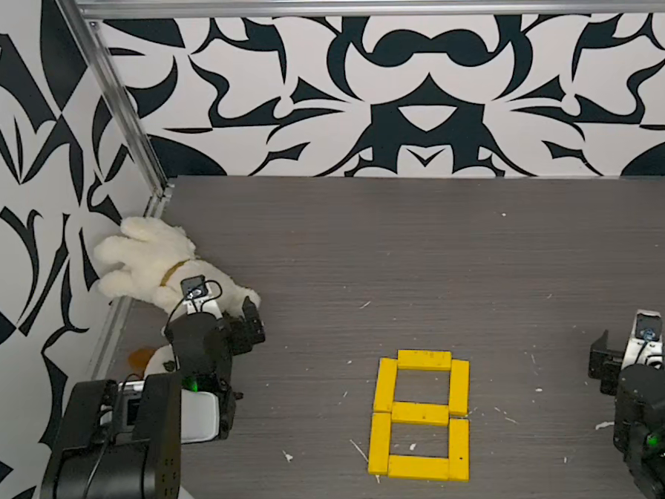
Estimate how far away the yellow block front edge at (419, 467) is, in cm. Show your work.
Actual span ≈ 9.2 cm
Opposite edges: (388, 467), (450, 467)
Span in pixels = 450 − 388 = 62 px
Focal length ≈ 560 px
Distance = focal length × actual span ÷ span in pixels = 560 × 9.2 ÷ 62 = 83.1 cm
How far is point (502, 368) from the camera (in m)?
0.953
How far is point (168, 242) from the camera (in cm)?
100.4
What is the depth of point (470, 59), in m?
1.049
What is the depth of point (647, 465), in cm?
67.5
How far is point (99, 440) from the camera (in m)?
0.518
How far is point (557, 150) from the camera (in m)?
1.220
